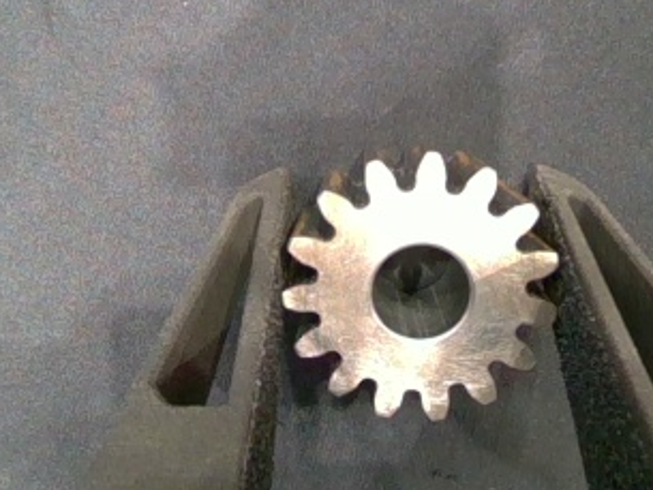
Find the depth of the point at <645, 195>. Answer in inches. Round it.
5
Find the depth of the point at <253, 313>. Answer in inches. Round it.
3
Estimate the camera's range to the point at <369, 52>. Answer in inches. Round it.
5
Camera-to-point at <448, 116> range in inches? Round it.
5
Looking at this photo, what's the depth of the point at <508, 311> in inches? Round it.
4
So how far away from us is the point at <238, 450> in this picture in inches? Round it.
3
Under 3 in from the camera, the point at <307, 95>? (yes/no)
no
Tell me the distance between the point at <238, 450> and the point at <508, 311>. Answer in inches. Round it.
2
